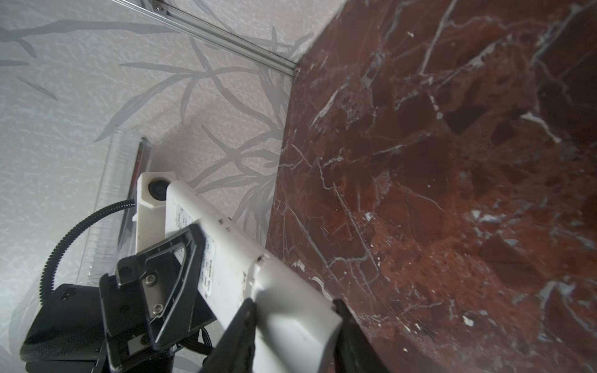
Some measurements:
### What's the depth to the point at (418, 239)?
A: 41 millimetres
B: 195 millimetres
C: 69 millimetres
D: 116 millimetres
B: 195 millimetres

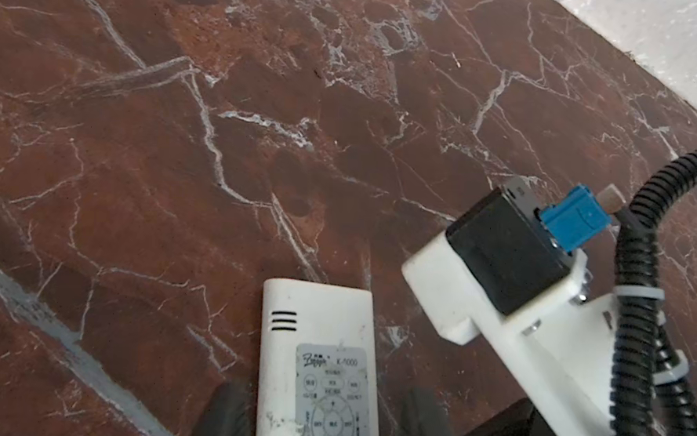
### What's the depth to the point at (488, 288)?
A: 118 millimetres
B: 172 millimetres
B: 172 millimetres

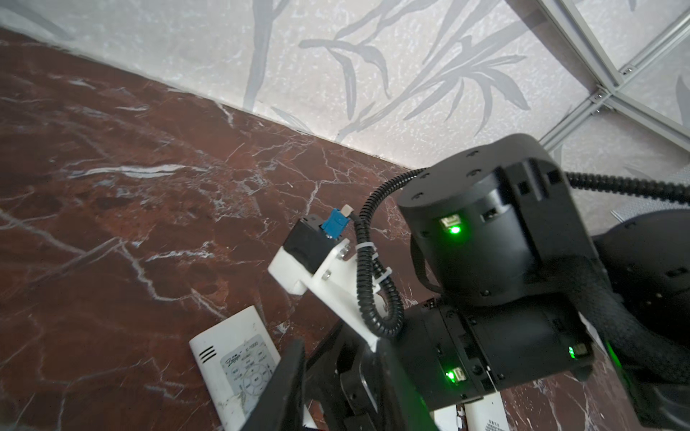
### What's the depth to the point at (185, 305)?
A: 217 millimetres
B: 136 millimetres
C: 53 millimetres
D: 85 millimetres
A: 217 millimetres

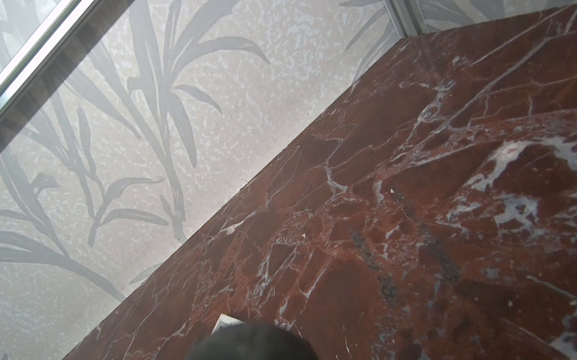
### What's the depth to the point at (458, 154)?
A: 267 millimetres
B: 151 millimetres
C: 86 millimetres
A: 267 millimetres

